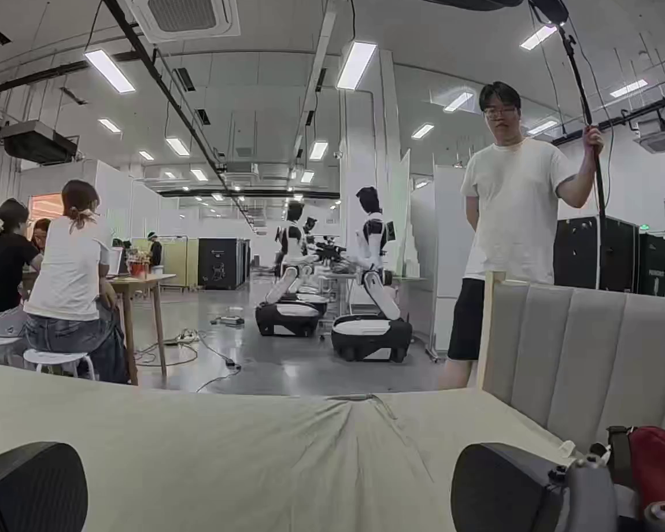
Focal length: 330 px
pixel (311, 11) depth (from camera) - 4.28 meters
Euclidean distance pixel (306, 267) to pixel (450, 242) - 1.61 meters
measured depth of pixel (295, 156) - 7.72 meters
pixel (48, 66) observed depth - 3.62 meters
proximity winner pixel (306, 267) vs pixel (450, 242) - Pixel (450, 242)
pixel (466, 141) depth - 7.14 meters
pixel (440, 239) z-depth - 2.90 meters
distance between pixel (466, 141) and pixel (311, 11) - 4.59 meters
